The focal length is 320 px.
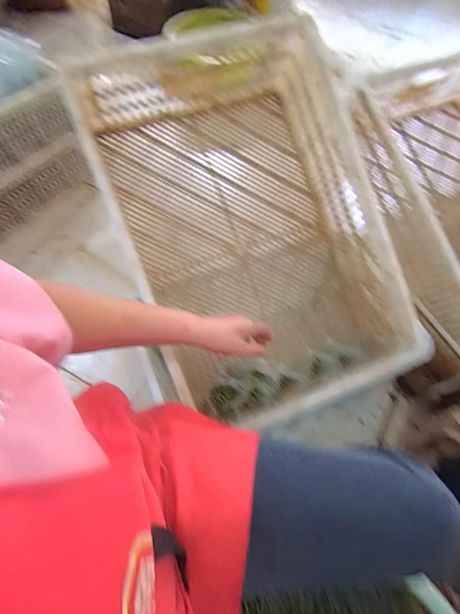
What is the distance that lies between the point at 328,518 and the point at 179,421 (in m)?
0.215

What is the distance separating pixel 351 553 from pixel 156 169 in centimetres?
72.3

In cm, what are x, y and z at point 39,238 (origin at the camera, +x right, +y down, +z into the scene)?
(-63.1, -22.1, 109.7)

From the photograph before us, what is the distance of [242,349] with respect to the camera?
18.43 inches

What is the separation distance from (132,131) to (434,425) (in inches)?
36.11

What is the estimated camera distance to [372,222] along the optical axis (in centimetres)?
58.5

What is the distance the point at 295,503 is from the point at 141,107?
72.8cm

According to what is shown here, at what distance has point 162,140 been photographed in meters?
0.703

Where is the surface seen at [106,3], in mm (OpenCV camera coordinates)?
(-673, -1644, 1935)

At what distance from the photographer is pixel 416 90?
822 millimetres

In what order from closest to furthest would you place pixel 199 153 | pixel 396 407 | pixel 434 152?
pixel 199 153 → pixel 396 407 → pixel 434 152

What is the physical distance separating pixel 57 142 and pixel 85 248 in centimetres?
34.4

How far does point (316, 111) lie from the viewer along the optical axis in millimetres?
675

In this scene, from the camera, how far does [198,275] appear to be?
67.9 centimetres

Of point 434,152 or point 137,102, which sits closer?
point 137,102

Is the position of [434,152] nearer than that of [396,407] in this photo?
No

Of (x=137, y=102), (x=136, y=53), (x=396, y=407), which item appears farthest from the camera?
(x=396, y=407)

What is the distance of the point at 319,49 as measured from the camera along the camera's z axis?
0.602 metres

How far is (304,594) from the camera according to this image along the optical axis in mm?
413

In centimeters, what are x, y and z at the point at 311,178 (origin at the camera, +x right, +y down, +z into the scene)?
(18.0, -28.0, 73.7)

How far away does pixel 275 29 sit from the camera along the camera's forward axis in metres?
0.626

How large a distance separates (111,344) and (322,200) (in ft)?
1.794
